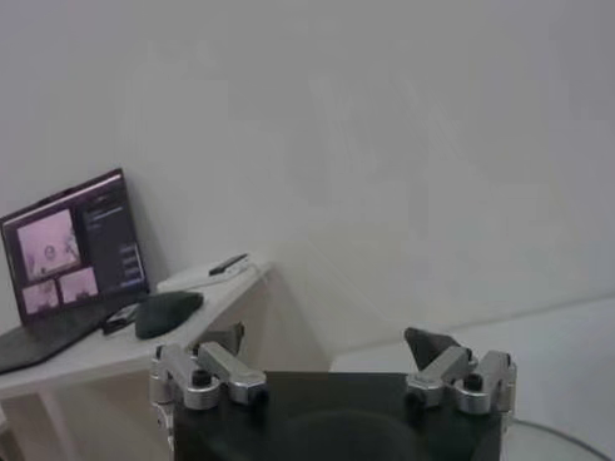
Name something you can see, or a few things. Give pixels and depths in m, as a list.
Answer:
- laptop [68, 258]: 0.858 m

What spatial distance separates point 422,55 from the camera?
62.7cm

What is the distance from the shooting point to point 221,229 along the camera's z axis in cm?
77.7

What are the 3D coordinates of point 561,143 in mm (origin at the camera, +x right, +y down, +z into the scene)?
(373, -128, 598)

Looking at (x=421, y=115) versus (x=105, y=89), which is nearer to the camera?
(x=421, y=115)

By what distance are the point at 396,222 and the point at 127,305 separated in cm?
48.0

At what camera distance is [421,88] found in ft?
2.087

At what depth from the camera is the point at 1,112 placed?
34.25 inches

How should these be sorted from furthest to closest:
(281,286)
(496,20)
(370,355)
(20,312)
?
(20,312) > (281,286) > (370,355) > (496,20)

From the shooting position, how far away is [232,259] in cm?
73.4

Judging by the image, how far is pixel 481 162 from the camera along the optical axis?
2.072 ft

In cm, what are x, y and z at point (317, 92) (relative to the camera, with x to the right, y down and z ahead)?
(1.7, -22.8, 68.1)

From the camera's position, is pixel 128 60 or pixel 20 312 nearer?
pixel 128 60

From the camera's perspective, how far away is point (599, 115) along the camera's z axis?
57.9cm

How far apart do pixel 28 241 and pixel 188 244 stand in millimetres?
386

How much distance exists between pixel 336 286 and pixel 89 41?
2.149ft

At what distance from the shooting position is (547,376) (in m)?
0.498

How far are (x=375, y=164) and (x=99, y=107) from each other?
548 mm
